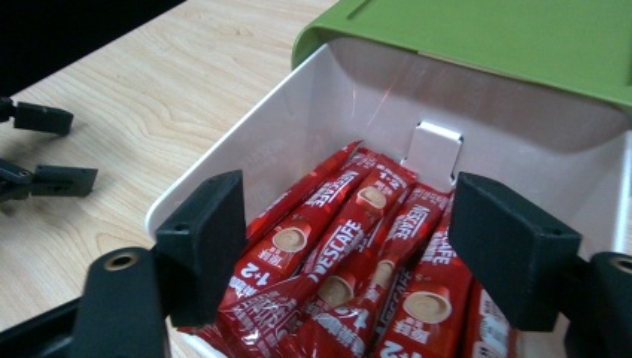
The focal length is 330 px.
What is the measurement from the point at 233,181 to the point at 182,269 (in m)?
0.029

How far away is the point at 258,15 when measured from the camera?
440 millimetres

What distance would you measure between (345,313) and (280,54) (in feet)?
1.071

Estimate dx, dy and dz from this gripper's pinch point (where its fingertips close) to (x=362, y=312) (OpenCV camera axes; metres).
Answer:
(0.008, 0.042, 0.005)

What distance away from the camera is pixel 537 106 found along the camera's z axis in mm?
135

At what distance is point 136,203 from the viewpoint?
258 mm

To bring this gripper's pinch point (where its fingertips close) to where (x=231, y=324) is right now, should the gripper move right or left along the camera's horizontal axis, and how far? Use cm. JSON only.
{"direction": "left", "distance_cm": 3.7}

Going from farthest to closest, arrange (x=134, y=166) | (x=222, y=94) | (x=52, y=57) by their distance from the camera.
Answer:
(x=52, y=57) → (x=222, y=94) → (x=134, y=166)

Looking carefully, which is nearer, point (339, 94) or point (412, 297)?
point (412, 297)

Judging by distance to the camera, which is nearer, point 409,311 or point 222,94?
point 409,311

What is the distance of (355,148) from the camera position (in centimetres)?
20.9

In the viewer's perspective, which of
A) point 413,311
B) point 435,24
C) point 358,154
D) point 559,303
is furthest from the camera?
point 358,154

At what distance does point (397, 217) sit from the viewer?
168mm

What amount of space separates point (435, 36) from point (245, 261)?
5.20 inches

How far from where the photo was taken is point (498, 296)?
7.7 cm

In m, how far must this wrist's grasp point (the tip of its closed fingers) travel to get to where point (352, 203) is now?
0.055

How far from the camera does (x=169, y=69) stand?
0.373 m

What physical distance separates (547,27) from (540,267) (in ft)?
0.433

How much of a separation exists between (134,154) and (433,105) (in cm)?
25.8

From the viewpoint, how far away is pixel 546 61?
12.9 cm

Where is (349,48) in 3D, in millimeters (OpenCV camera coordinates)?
(17, -65, 163)

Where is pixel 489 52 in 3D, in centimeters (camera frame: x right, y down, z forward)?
(7.3, -5.3, 13.6)

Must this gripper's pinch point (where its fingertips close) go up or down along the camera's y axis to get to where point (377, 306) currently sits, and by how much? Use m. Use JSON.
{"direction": "down", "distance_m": 0.042}

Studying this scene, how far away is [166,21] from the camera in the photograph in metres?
0.449

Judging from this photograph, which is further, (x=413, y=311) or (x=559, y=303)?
(x=413, y=311)

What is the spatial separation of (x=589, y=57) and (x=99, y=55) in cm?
48.3

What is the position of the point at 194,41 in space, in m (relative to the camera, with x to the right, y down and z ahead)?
(-0.153, -0.175, 0.409)
